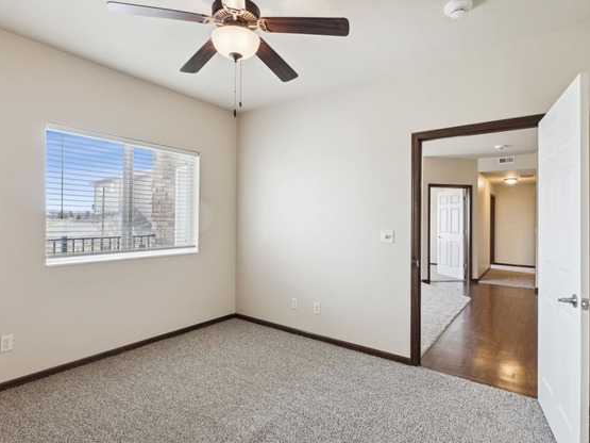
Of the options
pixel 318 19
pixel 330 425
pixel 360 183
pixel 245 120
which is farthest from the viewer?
pixel 245 120

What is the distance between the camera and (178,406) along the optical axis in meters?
2.32

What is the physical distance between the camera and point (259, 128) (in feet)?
13.6

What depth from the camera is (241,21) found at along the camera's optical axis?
179 cm

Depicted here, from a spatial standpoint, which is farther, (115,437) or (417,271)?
(417,271)

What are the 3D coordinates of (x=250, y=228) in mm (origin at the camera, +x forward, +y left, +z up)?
(4251, 572, -89)

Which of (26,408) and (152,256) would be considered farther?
(152,256)

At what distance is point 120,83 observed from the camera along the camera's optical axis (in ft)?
10.3

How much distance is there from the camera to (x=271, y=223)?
4053mm

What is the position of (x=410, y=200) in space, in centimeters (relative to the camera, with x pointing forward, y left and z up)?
(304, -106, 19)

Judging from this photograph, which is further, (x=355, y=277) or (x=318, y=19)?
(x=355, y=277)

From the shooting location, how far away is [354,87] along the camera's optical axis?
3.38 metres

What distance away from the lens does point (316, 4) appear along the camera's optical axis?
6.91ft

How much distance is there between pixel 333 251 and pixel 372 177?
885mm

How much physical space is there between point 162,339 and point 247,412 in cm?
168

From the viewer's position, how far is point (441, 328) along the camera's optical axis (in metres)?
4.06

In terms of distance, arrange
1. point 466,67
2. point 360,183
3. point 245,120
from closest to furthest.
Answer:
1. point 466,67
2. point 360,183
3. point 245,120

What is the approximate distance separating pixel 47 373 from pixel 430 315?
4.31m

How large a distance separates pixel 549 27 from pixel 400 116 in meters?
1.18

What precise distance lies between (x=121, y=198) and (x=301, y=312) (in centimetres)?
225

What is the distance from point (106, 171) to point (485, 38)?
340 cm

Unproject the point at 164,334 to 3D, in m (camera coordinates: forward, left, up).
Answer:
(3.56, 1.40, -1.22)

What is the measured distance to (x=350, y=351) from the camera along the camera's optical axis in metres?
3.31
